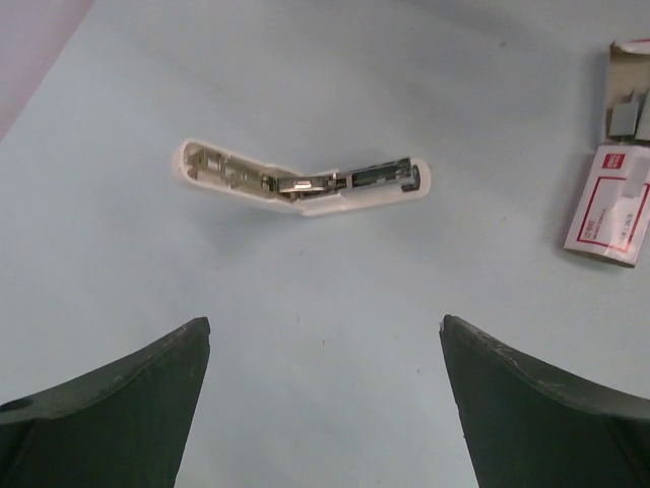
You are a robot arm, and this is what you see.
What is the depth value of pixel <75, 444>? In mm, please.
Pixel <75, 444> sits about 70 mm away.

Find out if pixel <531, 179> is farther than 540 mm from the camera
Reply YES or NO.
NO

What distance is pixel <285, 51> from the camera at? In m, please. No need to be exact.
It's roughly 0.35 m from the lens.

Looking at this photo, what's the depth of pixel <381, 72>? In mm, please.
It's roughly 317 mm from the lens.

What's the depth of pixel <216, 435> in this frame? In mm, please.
The camera is 328 mm from pixel <216, 435>.

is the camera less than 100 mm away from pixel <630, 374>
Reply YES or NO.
NO

